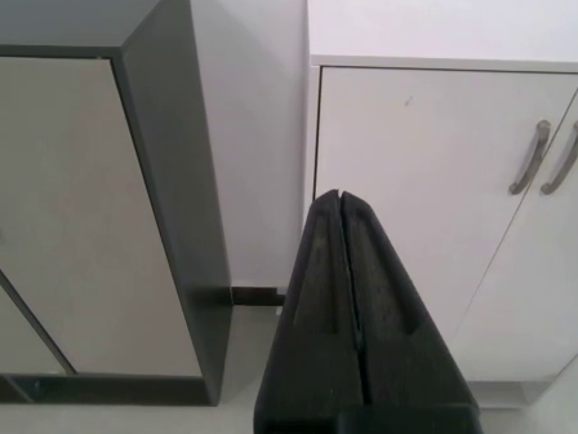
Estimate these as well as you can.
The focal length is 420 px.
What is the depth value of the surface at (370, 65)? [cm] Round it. 34 centimeters
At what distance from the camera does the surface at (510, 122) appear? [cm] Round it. 37 centimeters
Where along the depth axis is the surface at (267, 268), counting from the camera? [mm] 900 millimeters
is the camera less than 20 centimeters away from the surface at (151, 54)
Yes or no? no
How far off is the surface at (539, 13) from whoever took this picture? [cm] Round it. 44 centimeters
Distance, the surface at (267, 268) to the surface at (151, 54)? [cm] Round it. 56 centimeters
